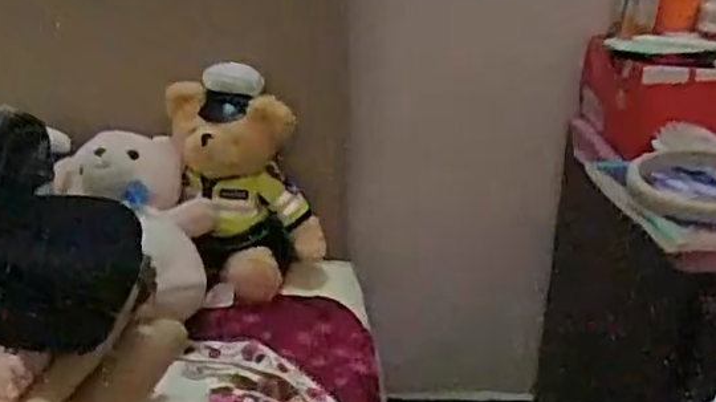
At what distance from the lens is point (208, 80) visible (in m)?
0.930

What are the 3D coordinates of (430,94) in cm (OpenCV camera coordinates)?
(9.4, -13.8, 101.7)

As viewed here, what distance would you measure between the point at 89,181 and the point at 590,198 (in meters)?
0.519

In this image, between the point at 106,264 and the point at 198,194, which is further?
the point at 198,194

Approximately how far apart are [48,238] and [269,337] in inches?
10.93

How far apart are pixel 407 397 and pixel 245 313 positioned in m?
0.612

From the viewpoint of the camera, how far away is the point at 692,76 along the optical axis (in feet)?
3.072

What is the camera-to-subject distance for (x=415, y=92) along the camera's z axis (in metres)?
0.957

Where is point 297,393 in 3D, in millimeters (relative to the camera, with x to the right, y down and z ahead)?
(-58, 184, 759)

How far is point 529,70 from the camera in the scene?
3.840 ft

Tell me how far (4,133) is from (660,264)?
0.585 m

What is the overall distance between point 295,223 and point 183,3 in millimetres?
293

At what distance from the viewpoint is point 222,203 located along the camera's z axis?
3.024 feet

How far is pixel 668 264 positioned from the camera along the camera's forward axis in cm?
73.9

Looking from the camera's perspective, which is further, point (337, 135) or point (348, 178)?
point (348, 178)

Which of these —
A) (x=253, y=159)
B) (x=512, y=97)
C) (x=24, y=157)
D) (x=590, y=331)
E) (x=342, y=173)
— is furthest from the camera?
(x=512, y=97)

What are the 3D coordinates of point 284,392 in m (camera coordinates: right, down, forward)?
(-0.070, 0.182, 0.756)

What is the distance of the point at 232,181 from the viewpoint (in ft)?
3.062

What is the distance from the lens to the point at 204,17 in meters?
0.819

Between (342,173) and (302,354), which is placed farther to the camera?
(342,173)

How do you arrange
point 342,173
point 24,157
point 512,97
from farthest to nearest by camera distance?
point 512,97 → point 342,173 → point 24,157

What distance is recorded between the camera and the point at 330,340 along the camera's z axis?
2.846ft

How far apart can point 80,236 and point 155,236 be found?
7.51 inches
